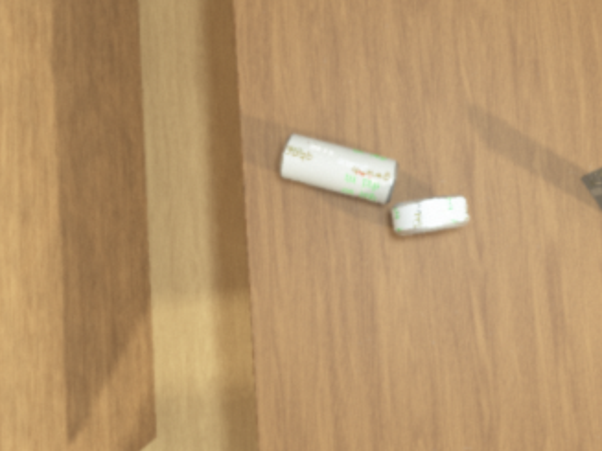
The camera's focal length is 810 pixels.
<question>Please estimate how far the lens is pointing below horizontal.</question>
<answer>~85 degrees.</answer>
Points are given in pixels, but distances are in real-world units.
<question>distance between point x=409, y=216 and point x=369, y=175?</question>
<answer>~7 centimeters.</answer>
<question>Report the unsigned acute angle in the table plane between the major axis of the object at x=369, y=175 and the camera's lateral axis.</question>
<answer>~15 degrees.</answer>
